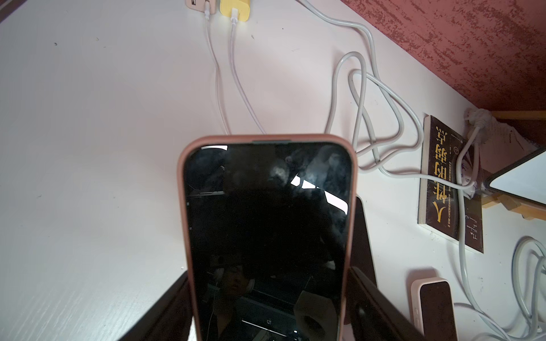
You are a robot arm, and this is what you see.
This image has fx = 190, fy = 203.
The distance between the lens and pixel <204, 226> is 7.8 centimetres.
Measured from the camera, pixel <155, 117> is 23.1 centimetres away.
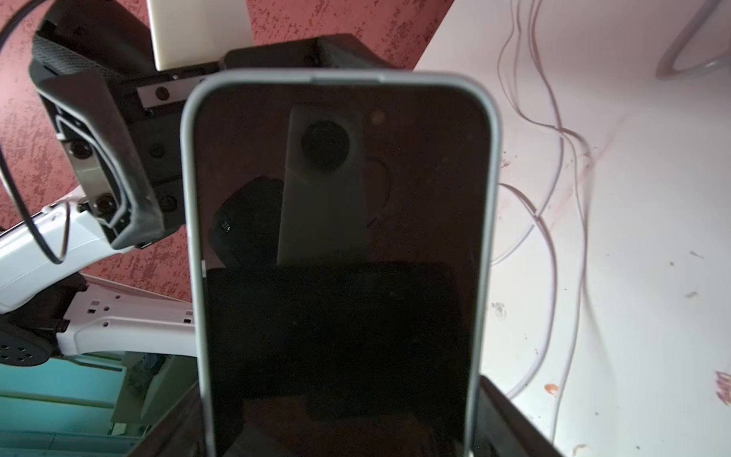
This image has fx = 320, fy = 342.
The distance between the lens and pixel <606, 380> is 24.4 centimetres.
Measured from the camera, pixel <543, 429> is 26.2 centimetres away.
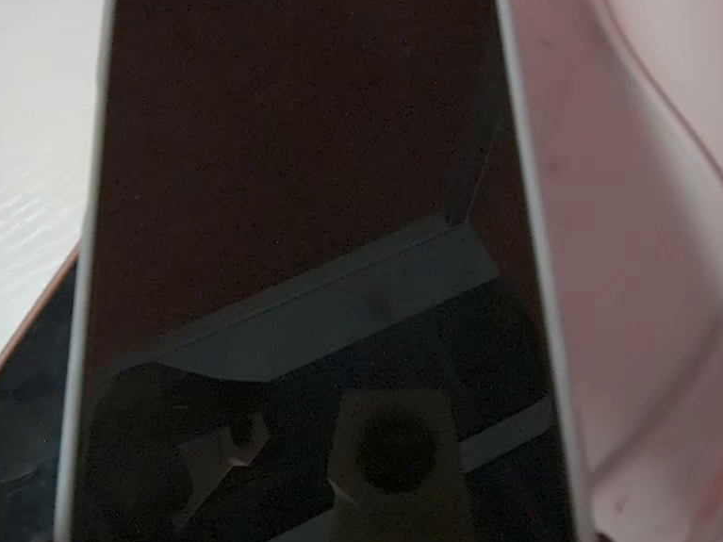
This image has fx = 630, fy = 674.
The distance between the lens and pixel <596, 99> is 15.6 centimetres.
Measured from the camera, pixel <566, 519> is 9.6 centimetres away.
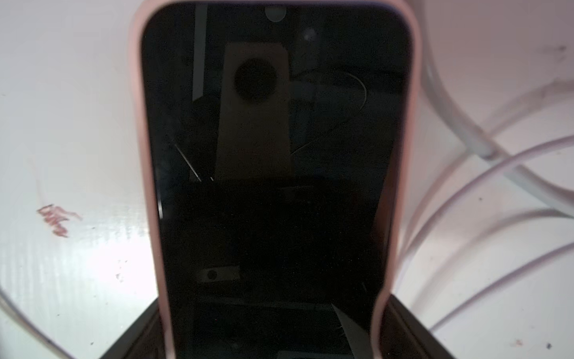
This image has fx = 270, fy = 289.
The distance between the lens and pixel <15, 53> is 9.6 centimetres.
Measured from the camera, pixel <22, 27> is 9.4 centimetres away.
